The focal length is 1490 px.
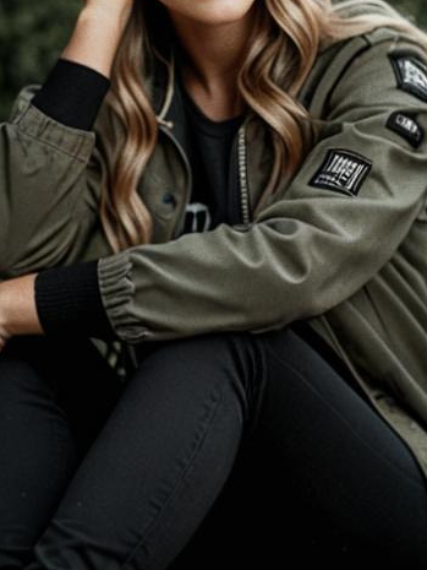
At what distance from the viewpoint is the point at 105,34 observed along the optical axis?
8.78ft

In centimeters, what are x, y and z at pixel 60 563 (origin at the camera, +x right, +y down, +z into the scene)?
(-22, 40, 214)

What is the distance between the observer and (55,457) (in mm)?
2428

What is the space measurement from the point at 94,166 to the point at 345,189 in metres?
0.55

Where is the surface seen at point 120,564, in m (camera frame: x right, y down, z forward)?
(-0.13, 0.40, 2.16)

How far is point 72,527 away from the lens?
2155mm

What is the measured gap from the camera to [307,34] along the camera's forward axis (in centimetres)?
265

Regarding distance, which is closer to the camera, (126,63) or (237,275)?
(237,275)

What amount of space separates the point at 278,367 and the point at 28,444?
1.45 ft

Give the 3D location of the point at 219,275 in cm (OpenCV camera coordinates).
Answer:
(1, -2, 228)

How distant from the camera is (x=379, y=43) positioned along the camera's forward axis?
8.67 feet

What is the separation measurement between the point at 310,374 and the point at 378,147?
1.37ft

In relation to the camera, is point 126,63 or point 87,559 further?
point 126,63

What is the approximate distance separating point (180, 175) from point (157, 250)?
0.39m

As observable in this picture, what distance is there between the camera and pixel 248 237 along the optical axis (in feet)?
7.70

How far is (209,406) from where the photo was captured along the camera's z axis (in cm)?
222

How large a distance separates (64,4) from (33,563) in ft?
17.8

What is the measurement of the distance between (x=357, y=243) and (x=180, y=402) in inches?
15.7

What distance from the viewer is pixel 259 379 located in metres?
2.28

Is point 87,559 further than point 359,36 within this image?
No

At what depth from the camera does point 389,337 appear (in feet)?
8.28
